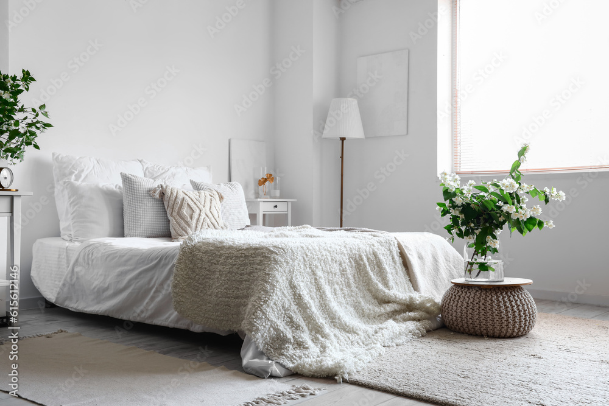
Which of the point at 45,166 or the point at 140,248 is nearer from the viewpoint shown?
the point at 140,248

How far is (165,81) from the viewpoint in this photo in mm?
4418

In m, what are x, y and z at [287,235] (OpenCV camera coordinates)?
(-0.09, 0.17, 2.94)

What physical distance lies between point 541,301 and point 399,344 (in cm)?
199

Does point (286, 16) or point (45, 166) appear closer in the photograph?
point (45, 166)

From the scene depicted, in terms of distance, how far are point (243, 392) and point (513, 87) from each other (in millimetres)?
3569

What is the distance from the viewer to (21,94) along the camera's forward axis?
3498mm

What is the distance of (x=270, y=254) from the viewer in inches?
91.0

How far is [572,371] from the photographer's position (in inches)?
86.2

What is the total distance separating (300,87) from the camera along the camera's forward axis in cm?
520

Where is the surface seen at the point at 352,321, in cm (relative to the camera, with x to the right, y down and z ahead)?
(22, 54, 251)

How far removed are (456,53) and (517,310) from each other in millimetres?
2830

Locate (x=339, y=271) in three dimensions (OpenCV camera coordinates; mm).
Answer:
(166, 325, 2629)

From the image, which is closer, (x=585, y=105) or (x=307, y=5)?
(x=585, y=105)

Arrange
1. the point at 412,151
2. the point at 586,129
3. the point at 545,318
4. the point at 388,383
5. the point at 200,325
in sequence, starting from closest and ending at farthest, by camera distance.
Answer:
1. the point at 388,383
2. the point at 200,325
3. the point at 545,318
4. the point at 586,129
5. the point at 412,151

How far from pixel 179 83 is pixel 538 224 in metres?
3.01

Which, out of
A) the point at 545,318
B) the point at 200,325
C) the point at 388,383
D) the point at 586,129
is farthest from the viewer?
the point at 586,129

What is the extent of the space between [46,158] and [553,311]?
3.46 m

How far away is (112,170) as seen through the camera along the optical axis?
3770 mm

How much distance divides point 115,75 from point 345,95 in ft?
7.22

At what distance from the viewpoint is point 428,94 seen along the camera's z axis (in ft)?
15.7

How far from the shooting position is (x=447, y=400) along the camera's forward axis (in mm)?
1838

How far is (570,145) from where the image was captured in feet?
13.7
